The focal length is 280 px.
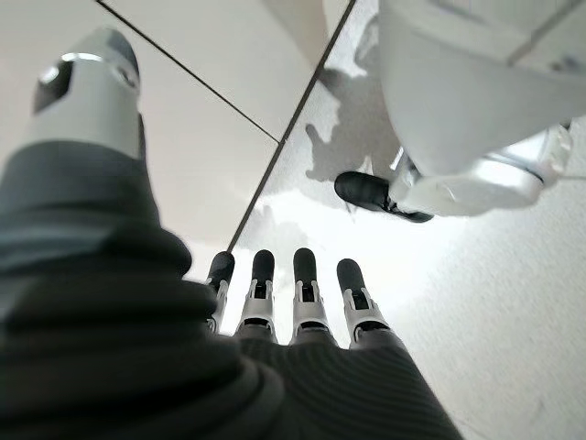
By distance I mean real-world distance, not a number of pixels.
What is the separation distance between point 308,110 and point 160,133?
38.2cm

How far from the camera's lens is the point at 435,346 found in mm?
533

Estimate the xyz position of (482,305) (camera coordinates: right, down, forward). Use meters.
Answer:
(0.369, 0.180, 0.516)

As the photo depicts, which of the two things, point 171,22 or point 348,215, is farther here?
point 348,215

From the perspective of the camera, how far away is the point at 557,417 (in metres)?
0.485

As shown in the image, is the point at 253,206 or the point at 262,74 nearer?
the point at 262,74

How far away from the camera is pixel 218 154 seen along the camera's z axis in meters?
0.382

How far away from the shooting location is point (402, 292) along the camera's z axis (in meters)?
0.547

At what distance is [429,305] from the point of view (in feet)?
1.759

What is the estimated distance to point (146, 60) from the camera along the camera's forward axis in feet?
0.738

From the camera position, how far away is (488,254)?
0.513m

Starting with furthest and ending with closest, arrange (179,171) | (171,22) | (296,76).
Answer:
(296,76)
(179,171)
(171,22)

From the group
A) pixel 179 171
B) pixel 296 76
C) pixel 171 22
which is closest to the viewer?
pixel 171 22

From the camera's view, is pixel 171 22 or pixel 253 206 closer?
pixel 171 22

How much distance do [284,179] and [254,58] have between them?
0.283m

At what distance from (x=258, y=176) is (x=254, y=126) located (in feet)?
0.449

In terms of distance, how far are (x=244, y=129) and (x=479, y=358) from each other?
1.854ft

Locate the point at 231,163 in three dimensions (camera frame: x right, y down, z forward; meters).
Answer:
(-0.063, -0.060, 0.426)

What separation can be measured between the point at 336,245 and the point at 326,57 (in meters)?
0.375

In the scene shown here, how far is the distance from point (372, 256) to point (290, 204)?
0.620 feet

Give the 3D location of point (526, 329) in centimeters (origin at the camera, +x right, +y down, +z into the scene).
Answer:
(43.2, 21.5, 49.9)

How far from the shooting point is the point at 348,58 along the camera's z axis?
56.9 cm

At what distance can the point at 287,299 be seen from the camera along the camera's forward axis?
0.597 meters
